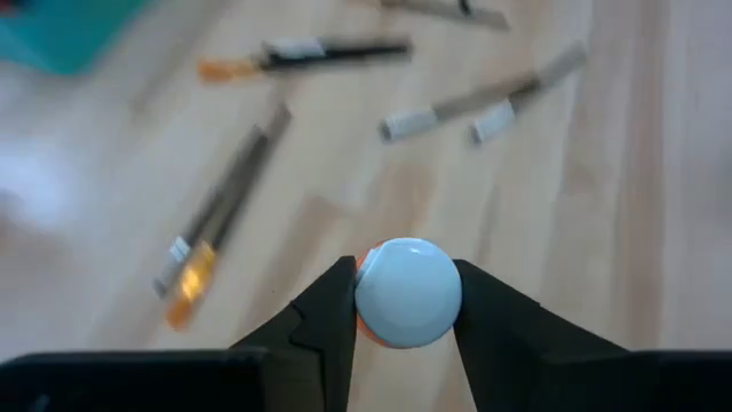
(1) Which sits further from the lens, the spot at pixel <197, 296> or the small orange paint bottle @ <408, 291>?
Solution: The spot at pixel <197, 296>
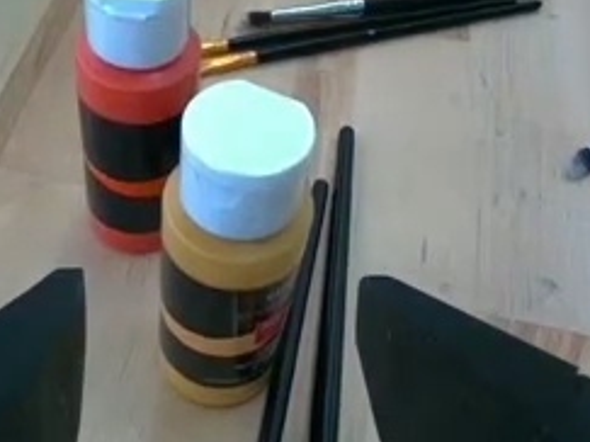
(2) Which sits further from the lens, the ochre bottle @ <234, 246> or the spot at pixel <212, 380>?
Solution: The spot at pixel <212, 380>
